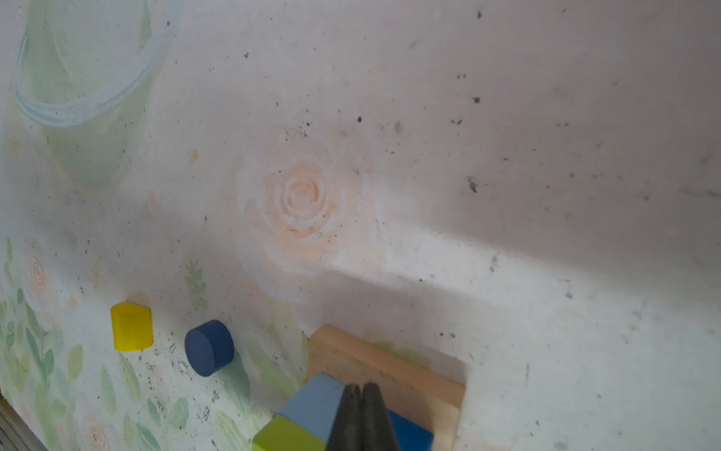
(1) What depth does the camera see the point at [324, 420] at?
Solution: 0.136 metres
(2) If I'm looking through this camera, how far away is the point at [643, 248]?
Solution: 0.107 metres
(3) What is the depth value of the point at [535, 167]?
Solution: 0.119 metres
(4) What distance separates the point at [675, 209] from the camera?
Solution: 0.102 metres
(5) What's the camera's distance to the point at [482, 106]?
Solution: 0.124 metres
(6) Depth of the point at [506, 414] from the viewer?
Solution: 0.137 metres
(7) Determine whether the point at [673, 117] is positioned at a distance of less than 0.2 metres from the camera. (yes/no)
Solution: Yes
